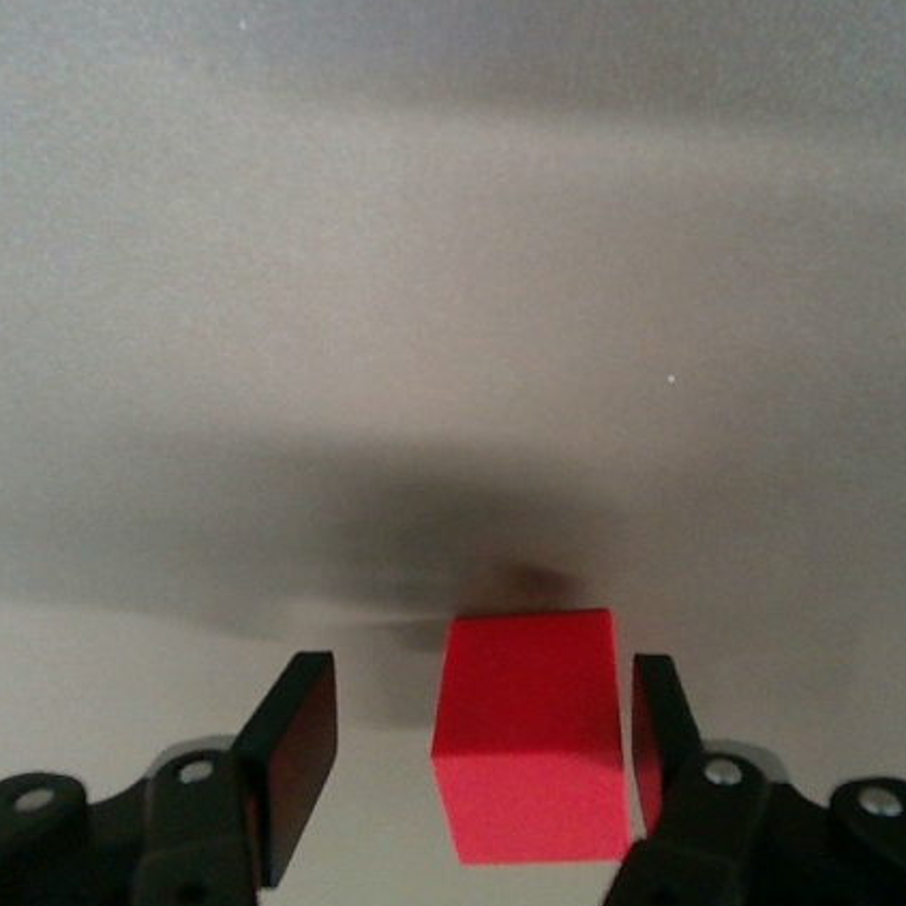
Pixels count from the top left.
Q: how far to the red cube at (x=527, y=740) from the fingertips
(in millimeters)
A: 25
